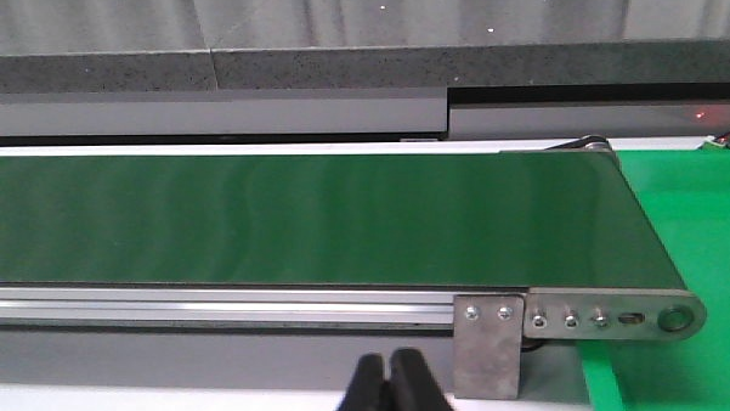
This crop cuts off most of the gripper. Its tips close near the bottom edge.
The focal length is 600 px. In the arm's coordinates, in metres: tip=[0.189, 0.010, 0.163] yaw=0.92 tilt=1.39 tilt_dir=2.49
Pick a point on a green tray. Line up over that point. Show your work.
Green tray: pixel (686, 410)
Where the gripper would land: below the image
Error right in the image ≈ 0.144 m
Error up in the image ≈ 0.130 m
Image right, in the arm's axes = (cos(yaw), sin(yaw)) = (cos(0.92), sin(0.92)) = (0.606, 0.796)
Image up, in the arm's axes = (-sin(yaw), cos(yaw)) = (-0.796, 0.606)
Move = error right × image right + error up × image up = 0.144 × (0.606, 0.796) + 0.130 × (-0.796, 0.606) = (-0.016, 0.193) m
Target = tip + move = (0.189, 0.010) + (-0.016, 0.193) = (0.173, 0.203) m
Distance to move = √((-0.016)² + 0.193²) = 0.194 m
Lined up before the move (within 0.02 m)? 0.194 ≥ 0.02, so no
